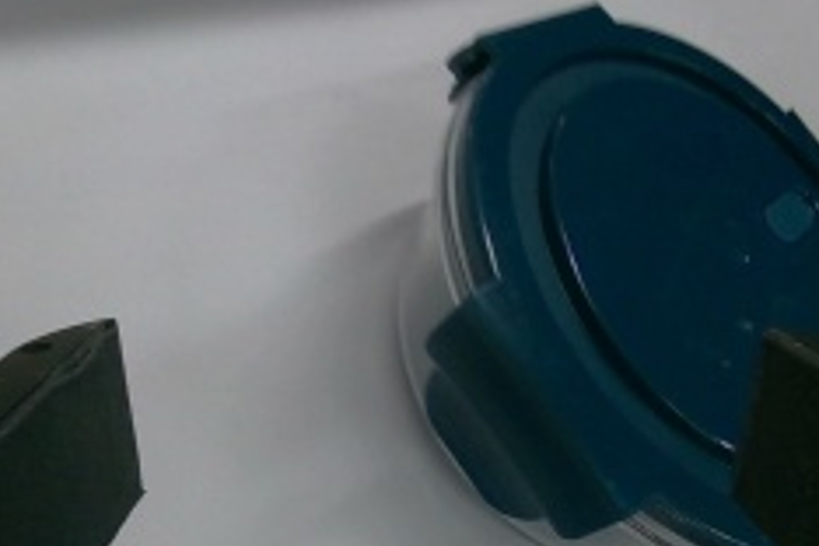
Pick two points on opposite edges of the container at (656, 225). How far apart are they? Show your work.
Real size ≈ 13.7 cm
Edge pixels: (495, 504), (779, 109)
Size in pixels = √((779 - 495)² + (504 - 109)²) = 486 px
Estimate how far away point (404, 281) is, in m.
0.223
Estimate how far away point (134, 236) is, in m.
0.194
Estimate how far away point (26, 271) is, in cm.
17.8
